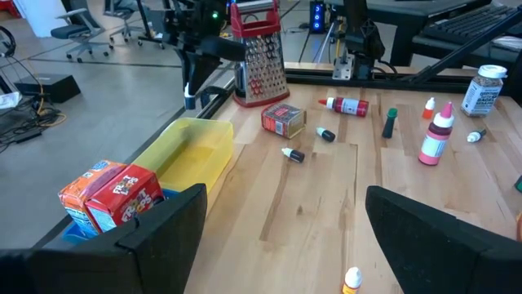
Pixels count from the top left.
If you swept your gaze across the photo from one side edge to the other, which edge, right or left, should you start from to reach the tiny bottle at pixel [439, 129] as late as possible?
left

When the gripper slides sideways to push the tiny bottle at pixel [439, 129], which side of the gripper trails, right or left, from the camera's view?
left

